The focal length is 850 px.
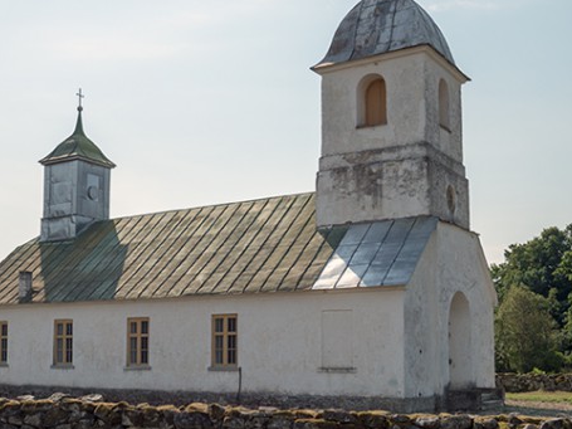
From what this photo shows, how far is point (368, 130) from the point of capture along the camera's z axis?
2280cm

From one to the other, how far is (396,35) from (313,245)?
612cm

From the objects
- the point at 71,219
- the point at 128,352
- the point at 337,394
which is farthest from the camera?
the point at 71,219

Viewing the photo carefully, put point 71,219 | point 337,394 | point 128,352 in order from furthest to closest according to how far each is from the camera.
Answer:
point 71,219 → point 128,352 → point 337,394

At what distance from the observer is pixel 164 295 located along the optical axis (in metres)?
23.1

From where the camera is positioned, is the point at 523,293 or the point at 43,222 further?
the point at 523,293

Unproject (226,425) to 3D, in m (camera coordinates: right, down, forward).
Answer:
(-0.91, 3.23, 13.05)

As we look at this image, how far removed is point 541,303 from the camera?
166 ft

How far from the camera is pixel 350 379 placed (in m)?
19.9

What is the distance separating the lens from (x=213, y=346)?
22.2 m

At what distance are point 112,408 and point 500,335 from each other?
3413 cm

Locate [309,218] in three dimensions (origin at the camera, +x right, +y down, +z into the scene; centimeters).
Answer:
(66, 10, 2371)

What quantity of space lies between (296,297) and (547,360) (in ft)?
90.2

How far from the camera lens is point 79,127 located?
108 feet

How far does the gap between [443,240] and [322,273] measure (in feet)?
10.8

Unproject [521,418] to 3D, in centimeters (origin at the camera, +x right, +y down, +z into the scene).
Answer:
(313, 272, 1160)

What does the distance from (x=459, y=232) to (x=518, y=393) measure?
502 inches

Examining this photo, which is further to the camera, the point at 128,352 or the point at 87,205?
the point at 87,205

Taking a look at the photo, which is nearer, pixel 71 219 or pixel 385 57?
pixel 385 57

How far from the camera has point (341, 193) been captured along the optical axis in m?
22.9

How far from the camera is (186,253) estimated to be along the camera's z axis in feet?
81.8

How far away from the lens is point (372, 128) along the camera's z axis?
74.6ft

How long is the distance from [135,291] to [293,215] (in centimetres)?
499
